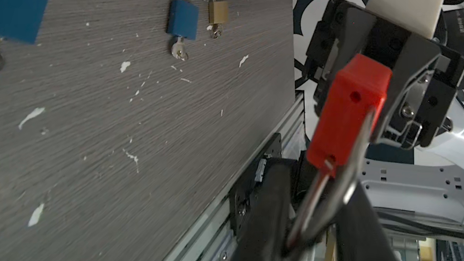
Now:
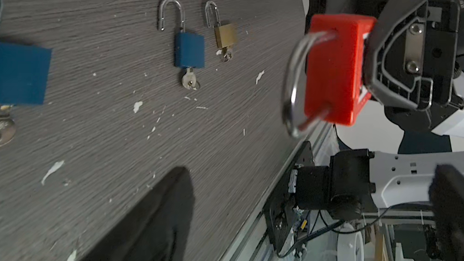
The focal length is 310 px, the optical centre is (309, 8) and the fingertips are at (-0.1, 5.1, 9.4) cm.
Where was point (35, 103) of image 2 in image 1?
[26, 41]
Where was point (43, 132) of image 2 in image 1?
[28, 73]
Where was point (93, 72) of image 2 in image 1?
[86, 21]
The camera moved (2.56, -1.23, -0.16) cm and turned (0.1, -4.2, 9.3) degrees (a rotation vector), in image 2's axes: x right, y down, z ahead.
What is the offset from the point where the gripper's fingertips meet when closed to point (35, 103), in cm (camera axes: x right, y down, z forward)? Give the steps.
Match in image 1: (26, 41)
Lens distortion: small
With the camera's turn undone = (26, 41) rotated by (-0.1, 4.2, -9.3) degrees = (73, 80)
Parallax in x = 73 − 35 = 38 px
Pixels from centre = 73 − 309 = -236 px
Depth = (focal length × move right − pixels from centre × move ahead) ÷ parallax = (310 × 2.56 − (-236) × (-0.16)) ÷ 38 = (793.6 − 37.76) ÷ 38 = 755.84 ÷ 38 = 19.9 cm
Right of the camera ≈ -17.7 cm
Down from the camera ≈ 5.7 cm
Offset = (right, down, depth) − fingertips = (-17.7, 5.7, 19.9) − (-0.1, 5.1, 9.4) = (-17.6, 0.6, 10.5) cm
Between the fingers? no
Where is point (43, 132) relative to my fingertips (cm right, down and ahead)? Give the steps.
Match in image 1: (28, 73)
Lens distortion: small
With the camera's turn undone = (28, 73) rotated by (-0.1, 4.2, -9.3) degrees = (80, 110)
Parallax in x = 80 − 43 = 37 px
Pixels from centre = 80 − 309 = -229 px
Depth = (focal length × move right − pixels from centre × move ahead) ÷ parallax = (310 × 2.56 − (-229) × (-0.16)) ÷ 37 = (793.6 − 36.64) ÷ 37 = 756.96 ÷ 37 = 20.5 cm
Right of the camera ≈ -17.6 cm
Down from the camera ≈ 7.7 cm
Offset = (right, down, depth) − fingertips = (-17.6, 7.7, 20.5) − (-0.1, 5.1, 9.4) = (-17.5, 2.6, 11.1) cm
Between the fingers? no
